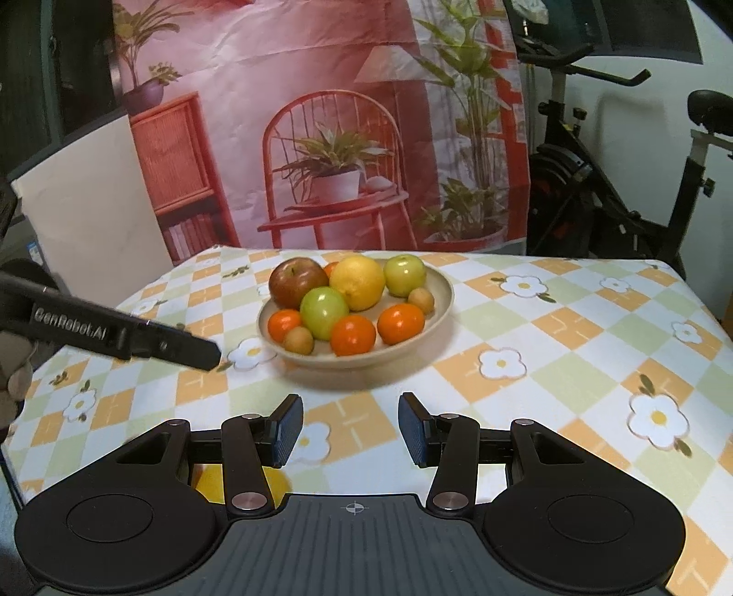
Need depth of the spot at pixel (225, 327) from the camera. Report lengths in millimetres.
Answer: Approximately 393 millimetres
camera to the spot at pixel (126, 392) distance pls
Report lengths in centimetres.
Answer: Approximately 30.9 centimetres
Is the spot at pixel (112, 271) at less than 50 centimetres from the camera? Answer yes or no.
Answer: No
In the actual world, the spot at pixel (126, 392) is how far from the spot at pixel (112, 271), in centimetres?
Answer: Approximately 111.0 centimetres
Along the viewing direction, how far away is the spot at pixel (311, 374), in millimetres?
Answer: Approximately 294 millimetres
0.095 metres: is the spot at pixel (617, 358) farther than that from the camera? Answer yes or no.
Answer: Yes
